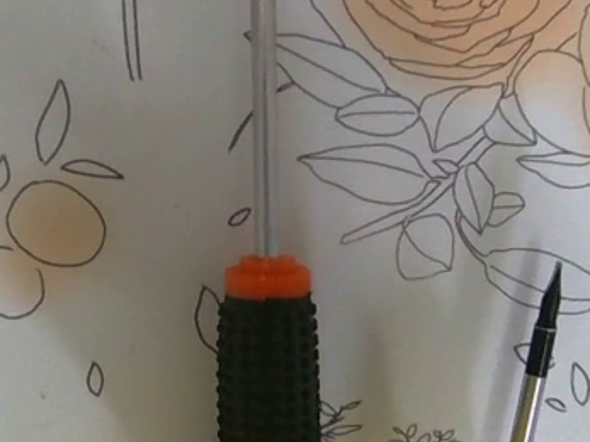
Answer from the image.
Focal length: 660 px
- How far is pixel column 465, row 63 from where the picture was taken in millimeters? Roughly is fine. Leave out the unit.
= 91
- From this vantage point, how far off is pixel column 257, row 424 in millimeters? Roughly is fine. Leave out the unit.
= 83
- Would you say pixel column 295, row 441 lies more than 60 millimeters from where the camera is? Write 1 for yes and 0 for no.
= 1
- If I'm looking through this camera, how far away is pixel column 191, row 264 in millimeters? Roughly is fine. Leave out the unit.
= 88
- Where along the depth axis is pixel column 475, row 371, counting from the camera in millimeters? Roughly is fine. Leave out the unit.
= 96
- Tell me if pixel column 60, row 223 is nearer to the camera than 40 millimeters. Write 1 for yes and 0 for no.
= 0
